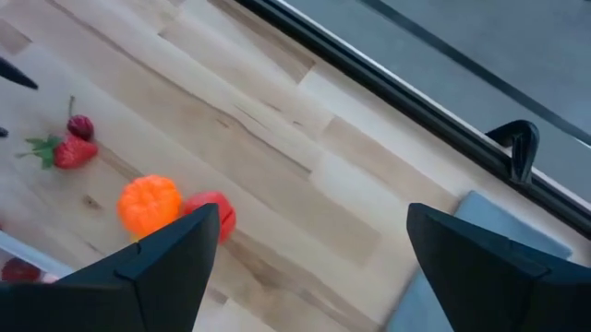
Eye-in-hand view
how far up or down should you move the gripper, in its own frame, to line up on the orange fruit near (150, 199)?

down 5.9 cm

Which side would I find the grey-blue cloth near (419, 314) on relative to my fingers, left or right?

right

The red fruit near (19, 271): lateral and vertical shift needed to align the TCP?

left 23.5 cm, then down 11.1 cm

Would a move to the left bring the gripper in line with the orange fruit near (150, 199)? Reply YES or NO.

YES

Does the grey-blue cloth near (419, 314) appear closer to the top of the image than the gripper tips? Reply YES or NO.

NO

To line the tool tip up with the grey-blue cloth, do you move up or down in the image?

down

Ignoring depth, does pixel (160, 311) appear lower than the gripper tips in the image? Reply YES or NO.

YES

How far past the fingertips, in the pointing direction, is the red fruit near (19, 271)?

around 10.1 cm

